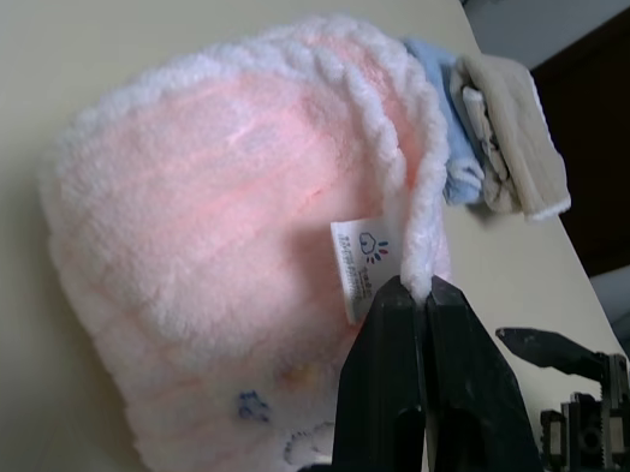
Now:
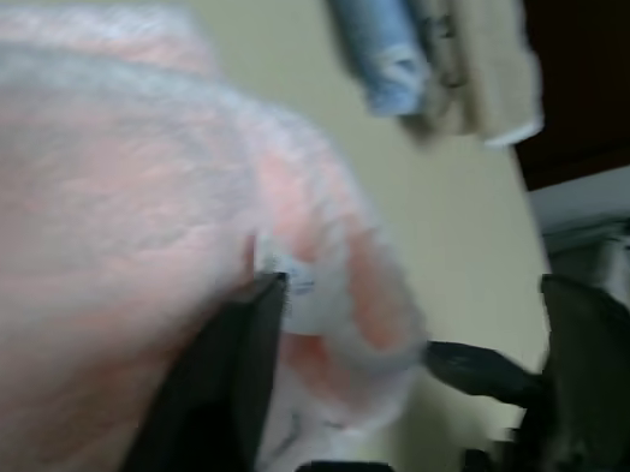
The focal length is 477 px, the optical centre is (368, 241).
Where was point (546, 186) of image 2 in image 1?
[625, 266]
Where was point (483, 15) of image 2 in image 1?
[518, 133]
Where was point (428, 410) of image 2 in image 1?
hidden
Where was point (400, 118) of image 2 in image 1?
[469, 206]
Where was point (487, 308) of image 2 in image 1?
hidden
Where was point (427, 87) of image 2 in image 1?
[484, 183]
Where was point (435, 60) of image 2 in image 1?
[490, 165]
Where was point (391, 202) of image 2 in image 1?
[465, 262]
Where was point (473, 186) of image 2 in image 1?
[530, 254]
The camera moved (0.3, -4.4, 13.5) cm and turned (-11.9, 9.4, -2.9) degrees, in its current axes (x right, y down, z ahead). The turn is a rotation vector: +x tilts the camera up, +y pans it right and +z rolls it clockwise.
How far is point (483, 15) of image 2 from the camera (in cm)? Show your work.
Same point in image 1: (518, 133)
Lens distortion: small
Without the rotation = (518, 133) rotated by (11.9, -9.4, 2.9) degrees = (450, 35)
Shift in x = 450 - 483 = -33 px
Pixels from centre = 450 - 368 = 82 px
Depth = (focal length * move right - pixels from centre * move ahead) / shift = (477 * 0.3 - 82 * 13.5) / (-33) = (143.1 - 1107) / (-33) = -963.9 / (-33) = 29.2 cm
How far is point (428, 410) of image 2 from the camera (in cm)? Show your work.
Same point in image 1: hidden, so can't triangulate
Depth by eye ~ 28.4 cm
